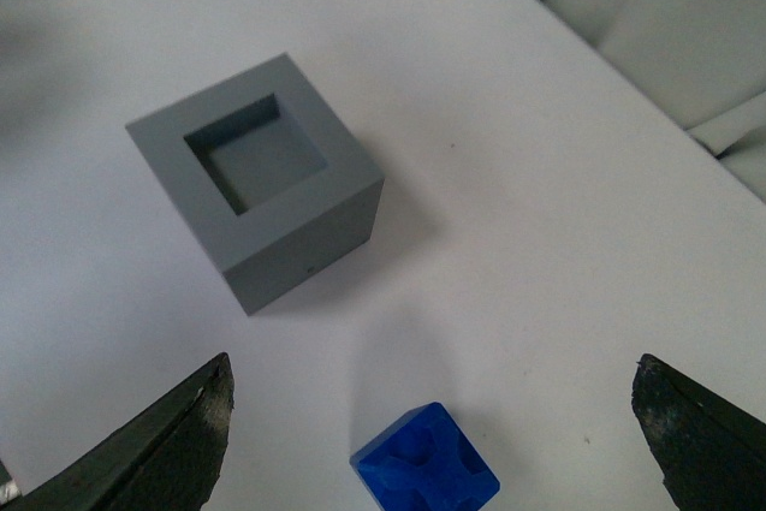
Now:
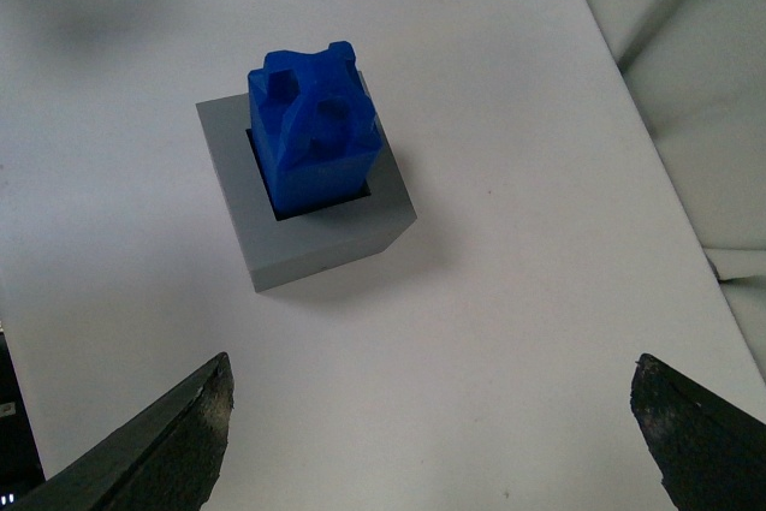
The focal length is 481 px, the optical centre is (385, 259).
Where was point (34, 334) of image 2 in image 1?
[29, 437]
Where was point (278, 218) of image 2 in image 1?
[238, 213]
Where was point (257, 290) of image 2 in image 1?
[249, 313]
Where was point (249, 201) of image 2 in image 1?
[203, 207]
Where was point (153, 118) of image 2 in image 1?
[94, 184]
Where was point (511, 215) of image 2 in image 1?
[484, 161]
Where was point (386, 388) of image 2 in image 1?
[420, 371]
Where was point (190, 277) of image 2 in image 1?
[178, 324]
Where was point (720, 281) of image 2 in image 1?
[719, 157]
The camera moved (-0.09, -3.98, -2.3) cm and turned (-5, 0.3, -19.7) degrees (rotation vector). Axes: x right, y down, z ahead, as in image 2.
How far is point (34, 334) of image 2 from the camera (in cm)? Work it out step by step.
In image 1: (29, 437)
Lens distortion: small
With the camera's turn undone = (29, 437) rotated by (5, -0.3, 19.7) degrees = (-1, 265)
Shift in y = 265 - 334 = -69 px
Pixels from centre = 265 - 259 = 6 px
Depth = (focal length * move down - pixels from centre * move ahead) / shift = (481 * (-3.98) - 6 * (-2.3)) / (-69) = (-1914.38 - (-13.8)) / (-69) = -1900.58 / (-69) = 27.5 cm
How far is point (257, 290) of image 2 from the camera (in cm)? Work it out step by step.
In image 1: (249, 313)
Lens distortion: small
With the camera's turn undone = (249, 313) rotated by (5, -0.3, 19.7) degrees = (243, 222)
Shift in y = 222 - 290 = -68 px
Pixels from centre = 222 - 259 = -37 px
Depth = (focal length * move down - pixels from centre * move ahead) / shift = (481 * (-3.98) - (-37) * (-2.3)) / (-68) = (-1914.38 - 85.1) / (-68) = -1999.48 / (-68) = 29.4 cm
